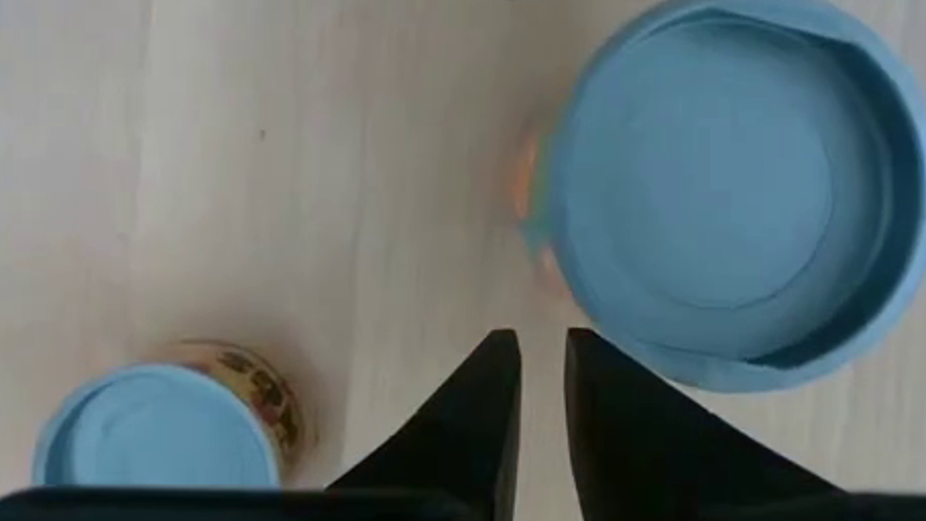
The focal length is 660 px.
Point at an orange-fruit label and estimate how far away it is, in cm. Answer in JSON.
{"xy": [271, 399], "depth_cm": 18.7}
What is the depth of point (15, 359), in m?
0.201
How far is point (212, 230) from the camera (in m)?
0.202
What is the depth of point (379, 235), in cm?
15.7
